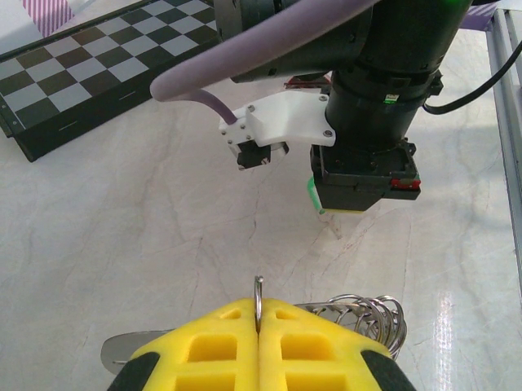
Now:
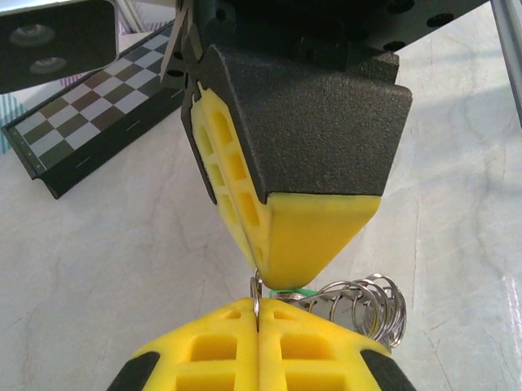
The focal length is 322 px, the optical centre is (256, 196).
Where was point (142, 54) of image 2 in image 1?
[141, 18]
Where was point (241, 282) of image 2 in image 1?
[237, 279]
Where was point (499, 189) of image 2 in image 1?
[481, 222]
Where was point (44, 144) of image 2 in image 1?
[22, 98]
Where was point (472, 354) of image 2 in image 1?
[448, 371]
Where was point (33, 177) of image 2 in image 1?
[8, 135]
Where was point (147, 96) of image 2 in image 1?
[146, 67]
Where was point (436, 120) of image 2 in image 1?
[432, 147]
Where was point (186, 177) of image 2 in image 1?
[182, 162]
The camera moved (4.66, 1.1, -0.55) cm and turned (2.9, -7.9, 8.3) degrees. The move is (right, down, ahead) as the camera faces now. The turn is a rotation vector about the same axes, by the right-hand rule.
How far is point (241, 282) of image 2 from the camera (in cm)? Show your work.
Same point in image 1: (237, 279)
Lens distortion: small
With the camera's turn undone = (237, 279) rotated by (-2.9, 7.9, -8.3) degrees = (295, 296)
Parallax in x = 295 - 241 = 54 px
Pixels from centre = 295 - 256 = 39 px
Depth = (focal length · move right - pixels from centre · move ahead) / parallax = (322 · 4.66 - 39 · (-0.55)) / 54 = (1500.52 - (-21.45)) / 54 = 1521.97 / 54 = 28.2 cm
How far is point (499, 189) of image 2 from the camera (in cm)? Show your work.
Same point in image 1: (481, 222)
Lens distortion: small
With the camera's turn undone = (481, 222) rotated by (-2.9, 7.9, -8.3) degrees = (558, 202)
Parallax in x = 558 - 499 = 59 px
Pixels from centre = 558 - 256 = 302 px
Depth = (focal length · move right - pixels from centre · move ahead) / parallax = (322 · 4.66 - 302 · (-0.55)) / 59 = (1500.52 - (-166.1)) / 59 = 1666.62 / 59 = 28.2 cm
